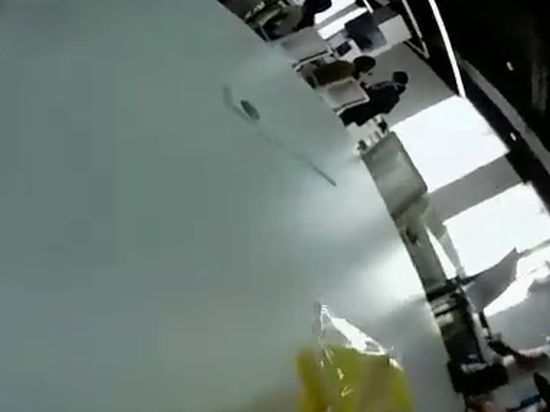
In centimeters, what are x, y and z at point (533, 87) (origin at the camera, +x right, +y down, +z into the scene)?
(287.6, -166.3, 246.5)

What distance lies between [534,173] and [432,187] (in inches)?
68.80

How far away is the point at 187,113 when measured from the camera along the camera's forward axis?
0.308m

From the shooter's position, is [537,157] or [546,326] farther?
[537,157]

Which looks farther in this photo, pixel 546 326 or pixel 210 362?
pixel 546 326

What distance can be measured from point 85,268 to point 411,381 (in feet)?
1.538

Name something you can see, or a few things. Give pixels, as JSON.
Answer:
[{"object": "yellow bagged silicone block", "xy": [356, 385]}]

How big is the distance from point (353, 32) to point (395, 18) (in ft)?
9.605

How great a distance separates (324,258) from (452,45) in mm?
5241

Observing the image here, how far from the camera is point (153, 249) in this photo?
0.185 meters

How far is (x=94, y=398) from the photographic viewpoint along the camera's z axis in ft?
0.334

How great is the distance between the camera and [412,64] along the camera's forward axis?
542.9 centimetres

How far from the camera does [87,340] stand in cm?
11.8

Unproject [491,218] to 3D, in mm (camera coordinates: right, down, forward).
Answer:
(3184, 43, 3717)

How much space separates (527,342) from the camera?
2.668 m

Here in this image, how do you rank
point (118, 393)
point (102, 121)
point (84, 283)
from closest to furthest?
point (118, 393) → point (84, 283) → point (102, 121)

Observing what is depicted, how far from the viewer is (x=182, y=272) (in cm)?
19.4

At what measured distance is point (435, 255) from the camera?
198.6cm
